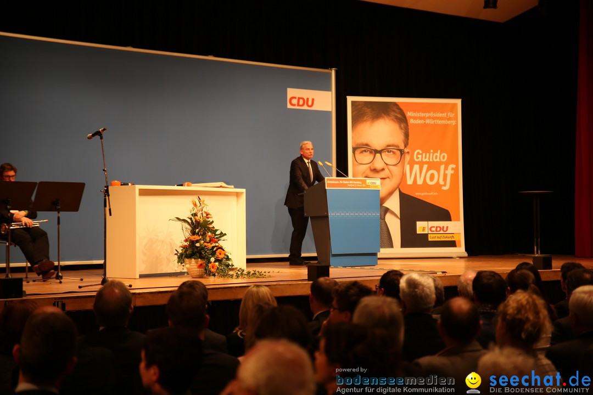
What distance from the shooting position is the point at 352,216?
21.5ft

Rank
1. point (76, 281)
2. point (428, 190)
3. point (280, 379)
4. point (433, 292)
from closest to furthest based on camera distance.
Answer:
point (280, 379) < point (433, 292) < point (76, 281) < point (428, 190)

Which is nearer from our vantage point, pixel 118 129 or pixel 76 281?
pixel 76 281

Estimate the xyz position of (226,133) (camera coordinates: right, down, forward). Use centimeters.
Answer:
(-96, -88, 798)

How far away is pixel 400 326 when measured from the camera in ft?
7.04

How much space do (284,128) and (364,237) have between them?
2452 millimetres

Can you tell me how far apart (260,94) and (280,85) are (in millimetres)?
342

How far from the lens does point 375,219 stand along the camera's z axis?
6.69 meters

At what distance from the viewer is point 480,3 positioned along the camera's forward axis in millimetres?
9180

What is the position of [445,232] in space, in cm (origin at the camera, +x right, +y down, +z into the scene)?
(224, 53, 876)

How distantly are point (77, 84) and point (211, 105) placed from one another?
1.74m

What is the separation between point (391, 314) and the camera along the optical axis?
213 cm

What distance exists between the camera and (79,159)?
6984mm

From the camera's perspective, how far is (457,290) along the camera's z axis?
5703 mm

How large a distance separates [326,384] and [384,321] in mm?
430

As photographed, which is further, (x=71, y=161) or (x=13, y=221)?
(x=71, y=161)

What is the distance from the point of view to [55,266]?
21.7ft

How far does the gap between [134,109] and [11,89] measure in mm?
1409

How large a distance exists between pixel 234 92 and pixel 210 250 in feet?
10.5

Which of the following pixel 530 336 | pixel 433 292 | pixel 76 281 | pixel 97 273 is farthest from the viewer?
pixel 97 273

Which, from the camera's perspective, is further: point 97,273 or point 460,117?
point 460,117

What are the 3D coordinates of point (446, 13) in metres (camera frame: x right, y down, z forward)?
(2.49, -3.05, 9.66)

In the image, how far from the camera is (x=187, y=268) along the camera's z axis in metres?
5.50
